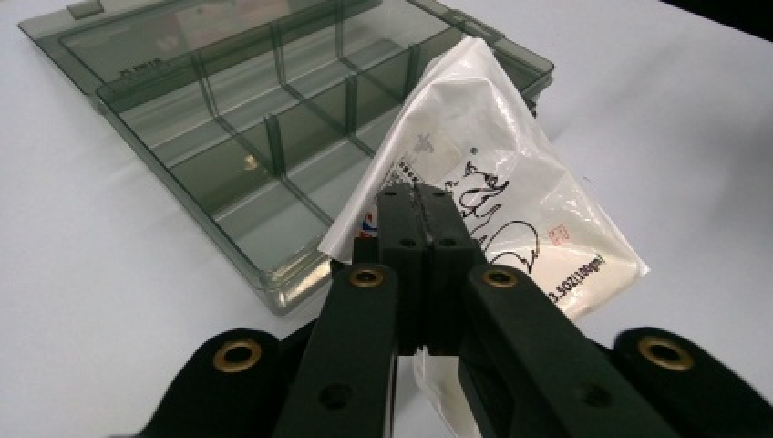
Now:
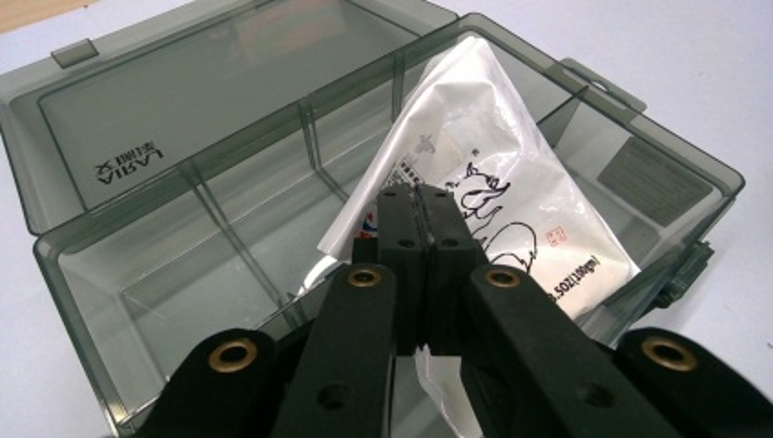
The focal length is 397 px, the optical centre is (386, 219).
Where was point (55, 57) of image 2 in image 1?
[71, 10]
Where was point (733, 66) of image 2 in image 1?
[576, 30]
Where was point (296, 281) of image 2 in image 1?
hidden
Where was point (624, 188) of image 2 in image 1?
hidden
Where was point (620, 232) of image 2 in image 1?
hidden
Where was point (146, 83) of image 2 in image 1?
[145, 31]
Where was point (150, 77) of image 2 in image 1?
[147, 28]
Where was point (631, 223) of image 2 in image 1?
hidden
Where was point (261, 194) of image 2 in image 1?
[240, 97]
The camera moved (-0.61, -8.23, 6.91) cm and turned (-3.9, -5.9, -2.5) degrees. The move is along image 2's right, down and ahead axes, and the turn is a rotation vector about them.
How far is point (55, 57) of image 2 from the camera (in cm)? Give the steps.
Match in image 1: (71, 10)
Lens distortion: small
With the camera's turn undone = (71, 10) rotated by (3.9, 5.9, 2.5) degrees = (132, -22)
Shift in y = -22 - 57 = -79 px
Pixels from centre = -22 - 219 = -241 px
Depth = (focal length * move down - pixels from centre * move ahead) / shift = (397 * (-8.23) - (-241) * 6.91) / (-79) = (-3267.31 - (-1665.31)) / (-79) = -1602 / (-79) = 20.3 cm
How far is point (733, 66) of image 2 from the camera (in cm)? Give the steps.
Match in image 1: (576, 30)
Lens distortion: small
With the camera's turn undone = (576, 30) rotated by (3.9, 5.9, 2.5) degrees = (647, -7)
Shift in x = 647 - 733 = -86 px
Pixels from centre = 647 - 386 = 261 px
Depth = (focal length * move right - pixels from centre * move ahead) / shift = (397 * (-0.61) - 261 * 6.91) / (-86) = (-242.17 - 1803.51) / (-86) = -2045.68 / (-86) = 23.8 cm
